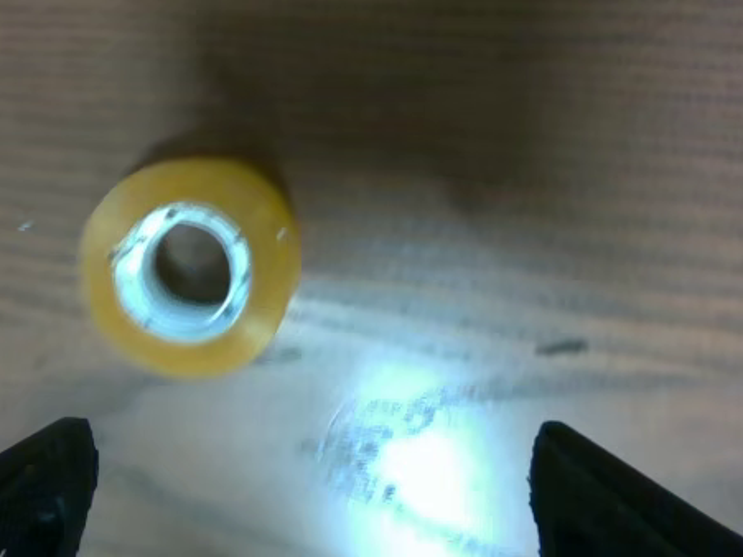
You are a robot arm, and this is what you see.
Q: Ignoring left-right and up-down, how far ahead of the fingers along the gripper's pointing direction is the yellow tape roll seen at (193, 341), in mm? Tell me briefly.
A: About 45 mm along the axis.
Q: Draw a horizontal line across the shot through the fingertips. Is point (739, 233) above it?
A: Yes.
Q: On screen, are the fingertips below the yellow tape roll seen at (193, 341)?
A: Yes.
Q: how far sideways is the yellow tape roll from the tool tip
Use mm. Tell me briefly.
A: 28 mm left, approximately.
